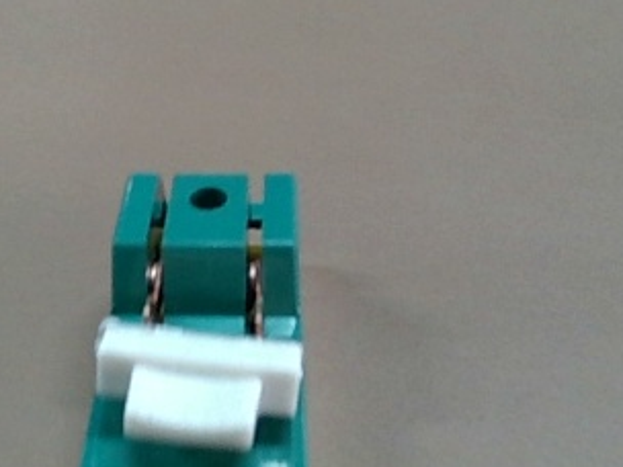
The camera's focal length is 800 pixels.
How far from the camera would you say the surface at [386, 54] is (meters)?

0.338

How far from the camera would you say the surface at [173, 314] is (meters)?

0.174

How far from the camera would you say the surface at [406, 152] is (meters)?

0.283

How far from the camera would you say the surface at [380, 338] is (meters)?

0.214

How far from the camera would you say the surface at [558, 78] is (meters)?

0.325

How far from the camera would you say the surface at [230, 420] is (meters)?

0.137

